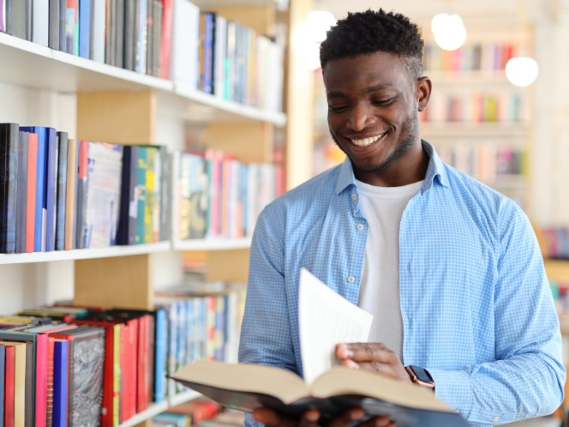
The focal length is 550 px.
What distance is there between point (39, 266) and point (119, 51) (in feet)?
2.28

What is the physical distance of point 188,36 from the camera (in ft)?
5.82

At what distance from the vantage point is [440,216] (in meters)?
1.15

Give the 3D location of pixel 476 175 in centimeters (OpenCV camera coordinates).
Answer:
(165, -33, 469)

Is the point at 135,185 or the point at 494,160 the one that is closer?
the point at 135,185

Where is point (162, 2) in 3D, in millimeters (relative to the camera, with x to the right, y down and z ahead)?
(-360, -623, 1641)

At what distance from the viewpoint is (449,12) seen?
15.9 feet

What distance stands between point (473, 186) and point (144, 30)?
1002 mm

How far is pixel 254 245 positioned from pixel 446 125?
3889mm

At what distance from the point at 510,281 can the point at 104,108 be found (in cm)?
122

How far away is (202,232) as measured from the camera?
190 cm

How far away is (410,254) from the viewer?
112 centimetres

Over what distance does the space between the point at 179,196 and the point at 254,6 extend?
3.39 ft

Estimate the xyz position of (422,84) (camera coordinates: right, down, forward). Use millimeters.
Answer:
(314, -292, 1239)

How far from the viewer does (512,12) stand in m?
4.86

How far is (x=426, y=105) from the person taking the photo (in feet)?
4.17

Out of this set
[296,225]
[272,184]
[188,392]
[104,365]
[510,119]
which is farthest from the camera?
[510,119]

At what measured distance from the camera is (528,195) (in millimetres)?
4643

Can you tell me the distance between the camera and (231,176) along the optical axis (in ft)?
6.74

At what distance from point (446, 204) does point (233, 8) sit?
1575 millimetres

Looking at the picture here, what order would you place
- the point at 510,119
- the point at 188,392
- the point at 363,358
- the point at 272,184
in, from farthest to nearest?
the point at 510,119, the point at 272,184, the point at 188,392, the point at 363,358

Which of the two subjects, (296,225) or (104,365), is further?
(104,365)

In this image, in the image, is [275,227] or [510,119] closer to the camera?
[275,227]
